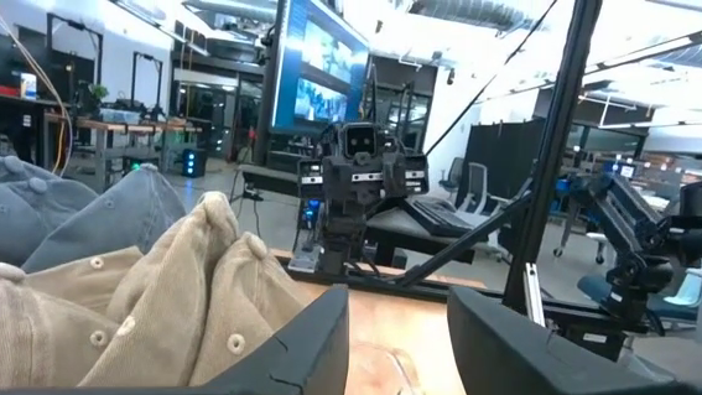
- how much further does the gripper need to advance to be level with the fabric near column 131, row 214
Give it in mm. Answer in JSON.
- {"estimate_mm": 218}
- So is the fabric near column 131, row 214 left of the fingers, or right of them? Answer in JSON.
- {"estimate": "left"}
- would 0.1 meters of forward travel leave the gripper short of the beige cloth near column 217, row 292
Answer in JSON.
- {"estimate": false}
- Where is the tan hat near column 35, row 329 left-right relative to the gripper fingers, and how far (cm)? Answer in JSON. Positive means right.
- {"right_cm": -15.5}
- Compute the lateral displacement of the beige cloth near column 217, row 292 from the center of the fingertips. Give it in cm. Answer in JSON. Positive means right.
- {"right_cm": -7.5}
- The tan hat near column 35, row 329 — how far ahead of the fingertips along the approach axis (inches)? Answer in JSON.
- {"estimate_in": 2.2}
